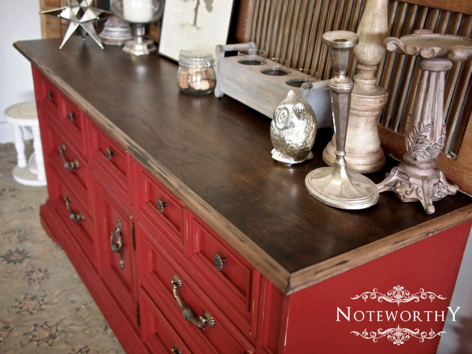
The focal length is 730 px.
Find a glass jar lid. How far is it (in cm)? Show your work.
Position in the image: (195, 58)
Endpoints: (178, 56), (213, 60)
Apparent span = sqrt((213 - 178)^2 + (60 - 56)^2) = 35 px
Real span: about 7.6 cm
Depth = focal length * real span / apparent span = 730 * 7.6 / 35 = 158.5 cm
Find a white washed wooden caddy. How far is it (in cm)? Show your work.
Position in the image: (266, 86)
Endpoints: (216, 68), (331, 111)
Apparent span = sqrt((331 - 216)^2 + (111 - 68)^2) = 123 px
Real span: about 24.6 cm
Depth = focal length * real span / apparent span = 730 * 24.6 / 123 = 146.0 cm
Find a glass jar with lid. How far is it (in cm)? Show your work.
Position in the image: (196, 72)
Endpoints: (191, 49), (200, 94)
Apparent span = sqrt((200 - 191)^2 + (94 - 49)^2) = 46 px
Real span: about 10.1 cm
Depth = focal length * real span / apparent span = 730 * 10.1 / 46 = 160.3 cm
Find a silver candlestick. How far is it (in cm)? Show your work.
Position in the image: (339, 175)
Endpoints: (339, 30), (341, 207)
Apparent span = sqrt((341 - 339)^2 + (207 - 30)^2) = 177 px
Real span: about 28.8 cm
Depth = focal length * real span / apparent span = 730 * 28.8 / 177 = 118.8 cm
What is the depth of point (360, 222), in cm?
116.8
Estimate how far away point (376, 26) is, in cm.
122.1
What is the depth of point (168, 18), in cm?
189.8
